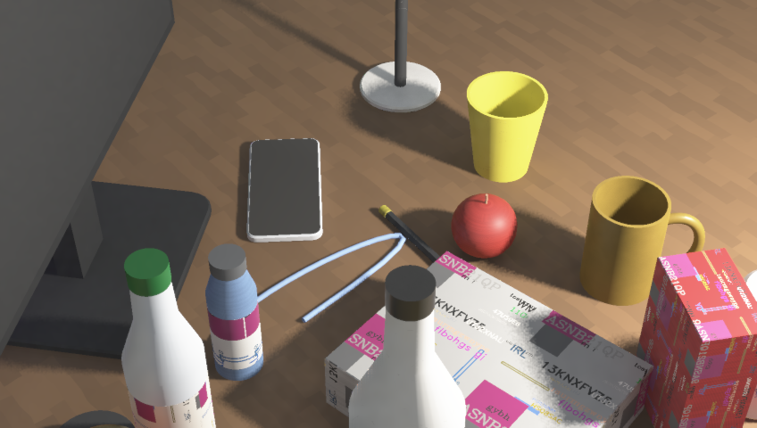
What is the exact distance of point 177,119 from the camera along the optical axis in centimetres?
130.5

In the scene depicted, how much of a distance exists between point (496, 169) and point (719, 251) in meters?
0.320

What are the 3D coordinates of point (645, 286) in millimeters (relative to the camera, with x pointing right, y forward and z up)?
(244, 1090, -66)

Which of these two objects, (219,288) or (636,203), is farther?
(636,203)

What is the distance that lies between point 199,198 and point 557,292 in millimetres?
366

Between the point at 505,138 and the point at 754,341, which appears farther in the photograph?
the point at 505,138

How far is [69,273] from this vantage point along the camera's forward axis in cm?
110.8

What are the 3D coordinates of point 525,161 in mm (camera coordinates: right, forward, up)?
(149, 1217, 53)

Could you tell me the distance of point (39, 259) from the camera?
3.209 ft

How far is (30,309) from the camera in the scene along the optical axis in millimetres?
1081

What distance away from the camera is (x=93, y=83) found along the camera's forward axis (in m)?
1.053

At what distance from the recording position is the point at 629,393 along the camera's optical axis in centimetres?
95.0

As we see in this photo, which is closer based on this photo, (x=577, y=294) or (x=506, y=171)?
(x=577, y=294)

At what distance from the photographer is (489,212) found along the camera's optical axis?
3.641 feet

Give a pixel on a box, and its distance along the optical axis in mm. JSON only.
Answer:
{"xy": [508, 358], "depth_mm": 976}

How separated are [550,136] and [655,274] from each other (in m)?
0.363

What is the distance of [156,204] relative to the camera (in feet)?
3.895

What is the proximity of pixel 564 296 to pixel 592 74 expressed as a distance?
0.359m
